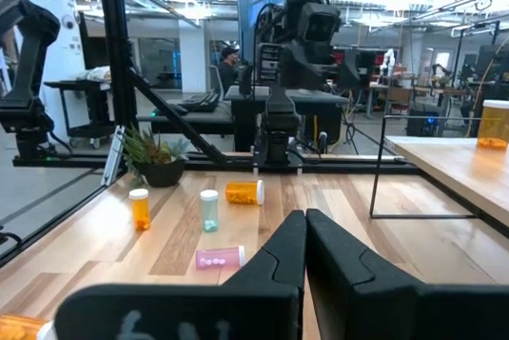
Would you need to slide right to line up with the pink bottle? Answer yes or no. -> no
The pink bottle: still ahead of the fingertips after they advance 200 millimetres in the direction they face? Answer yes or no. -> yes
In the robot's wrist image, does the tool tip move up or down to aim at the pink bottle? -> down
